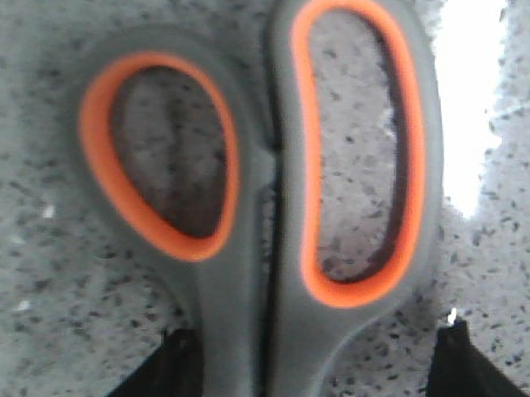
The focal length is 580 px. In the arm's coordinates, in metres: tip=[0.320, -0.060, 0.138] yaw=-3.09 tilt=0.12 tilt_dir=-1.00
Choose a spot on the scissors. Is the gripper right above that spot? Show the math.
Scissors: pixel (261, 391)
Where the gripper would land: (318, 345)
Offset right in the picture: about -0.013 m
Offset up in the picture: about -0.013 m
Picture right, in the arm's axes = (cos(yaw), sin(yaw)) = (cos(-3.09), sin(-3.09)) = (-0.999, -0.052)
Picture up, in the arm's axes = (-sin(yaw), cos(yaw)) = (0.052, -0.999)
Move = offset right * picture right + offset up * picture up = -0.013 * (-0.999, -0.052) + (-0.013) * (0.052, -0.999) = (0.012, 0.014) m
Target = tip + move = (0.320, -0.060) + (0.012, 0.014) = (0.332, -0.046) m
Distance to move = sqrt(0.012^2 + 0.014^2) = 0.018 m
Lined up (within 0.02 m)? 0.018 < 0.02, so yes
